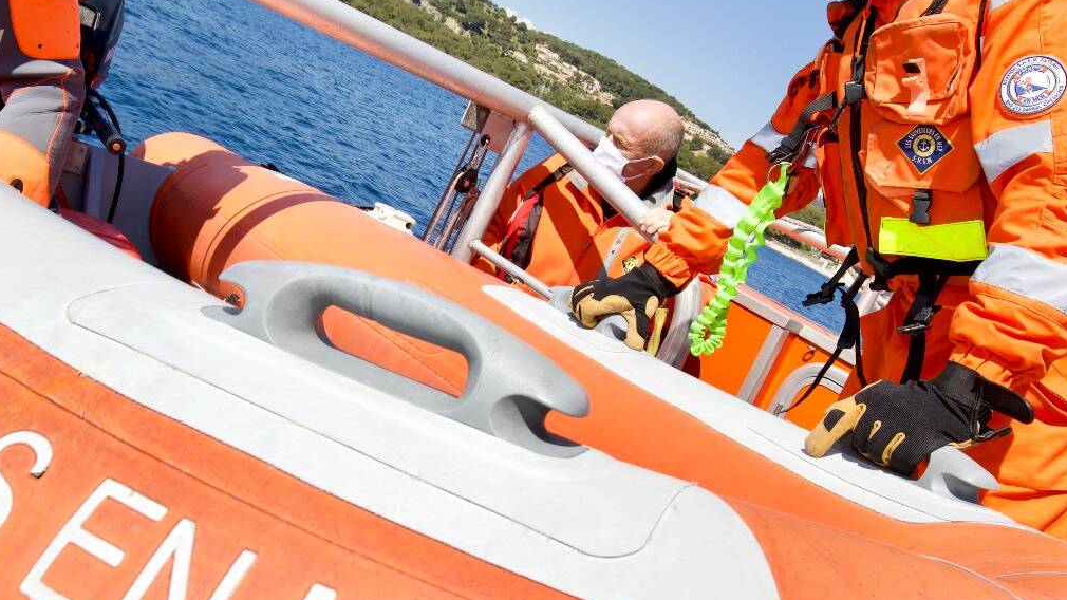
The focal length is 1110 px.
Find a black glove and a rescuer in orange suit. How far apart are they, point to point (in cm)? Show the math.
Black glove: at (915, 418), depth ~ 110.9 cm
Rescuer in orange suit: at (951, 163), depth ~ 135.9 cm
Offset in the image plane ~ 29.9 cm
Depth offset = 135.9 - 110.9 = 25.0 cm
Distance = sqrt(offset in the image plane**2 + depth offset**2) = sqrt(29.9**2 + 25.0**2) = 39.0 cm
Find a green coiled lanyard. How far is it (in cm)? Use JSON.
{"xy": [737, 264], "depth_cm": 162.3}
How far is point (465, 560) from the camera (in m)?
0.78
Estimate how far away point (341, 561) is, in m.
0.77
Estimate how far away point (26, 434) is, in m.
0.84
